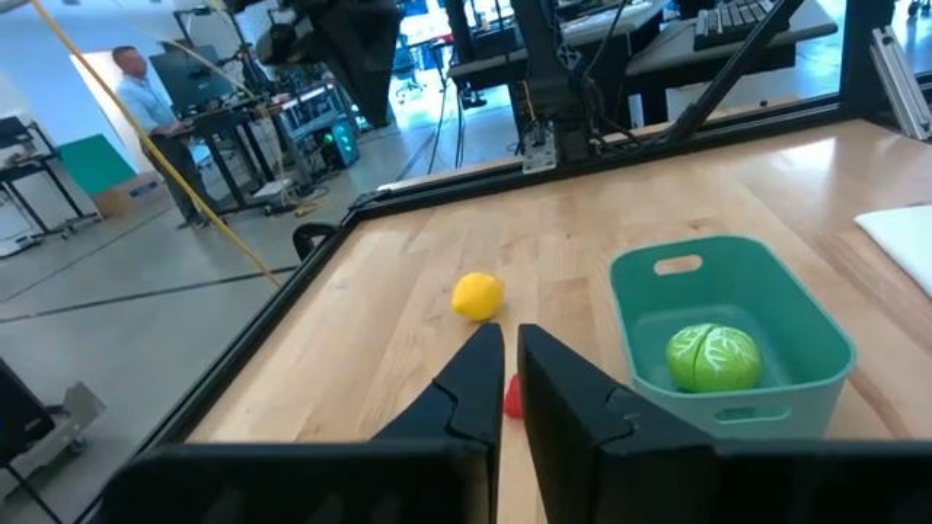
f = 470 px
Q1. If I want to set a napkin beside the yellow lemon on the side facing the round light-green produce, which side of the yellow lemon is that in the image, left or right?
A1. right

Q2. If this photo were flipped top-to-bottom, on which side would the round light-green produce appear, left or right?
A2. right

